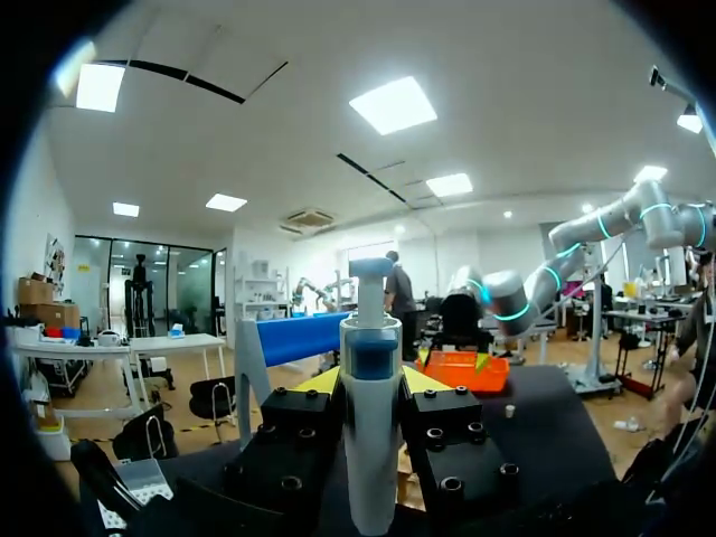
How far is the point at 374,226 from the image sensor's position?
15.956 ft

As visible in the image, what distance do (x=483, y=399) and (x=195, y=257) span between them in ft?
20.287

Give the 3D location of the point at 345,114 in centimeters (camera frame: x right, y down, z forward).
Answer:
(-21.7, -147.9, 174.5)

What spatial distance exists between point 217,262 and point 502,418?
6.369 metres

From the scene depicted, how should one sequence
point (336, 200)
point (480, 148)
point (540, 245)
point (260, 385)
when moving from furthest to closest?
point (540, 245), point (336, 200), point (480, 148), point (260, 385)

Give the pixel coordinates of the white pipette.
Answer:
[369, 437]

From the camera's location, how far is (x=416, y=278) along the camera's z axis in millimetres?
5722

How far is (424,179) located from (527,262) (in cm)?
327.7

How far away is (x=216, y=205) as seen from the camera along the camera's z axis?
316.6 cm

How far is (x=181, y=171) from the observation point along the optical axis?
2.059 m

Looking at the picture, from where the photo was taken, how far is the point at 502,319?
51.1cm

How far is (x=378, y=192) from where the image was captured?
137.52 inches

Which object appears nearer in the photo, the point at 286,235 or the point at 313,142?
the point at 313,142

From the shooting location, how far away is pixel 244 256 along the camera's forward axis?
4554 mm

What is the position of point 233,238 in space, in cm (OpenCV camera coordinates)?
(-286.8, -86.7, 437.4)

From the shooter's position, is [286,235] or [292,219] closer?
[292,219]

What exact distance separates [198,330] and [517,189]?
7.195 m

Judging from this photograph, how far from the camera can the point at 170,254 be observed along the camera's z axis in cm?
405.4
